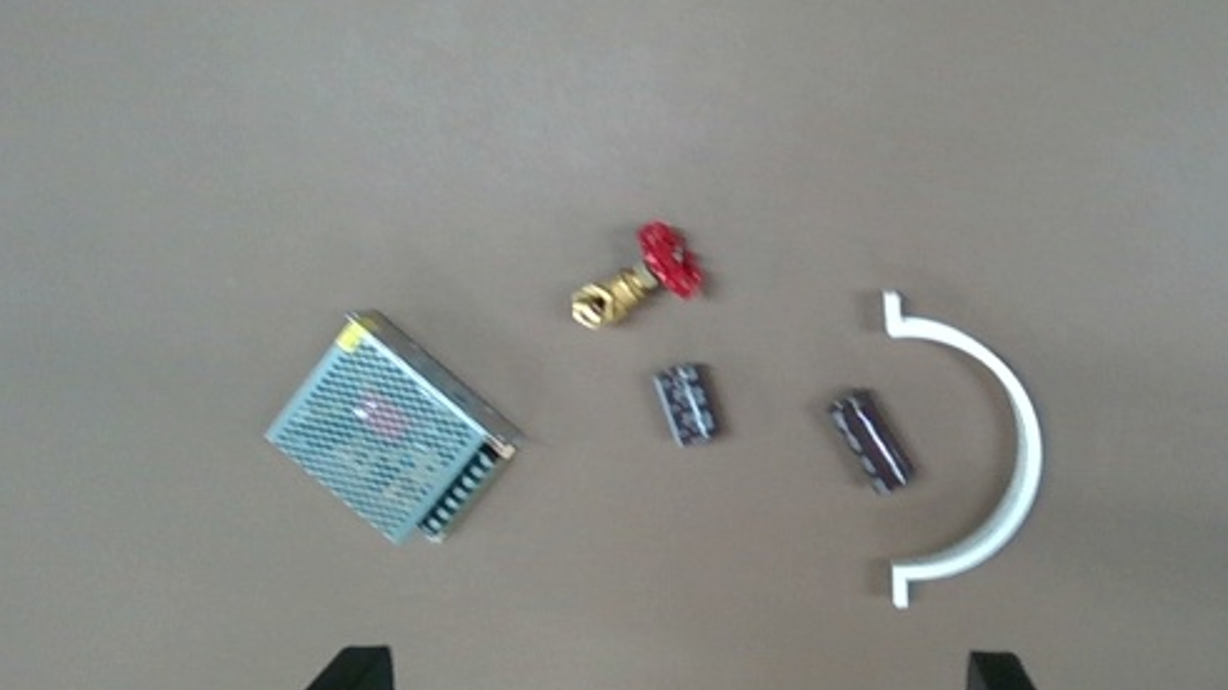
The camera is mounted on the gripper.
(1) Judging by the image, how wide do you think the metal box located at <378, 426> is, in cm?
Solution: I'd estimate 12.9 centimeters.
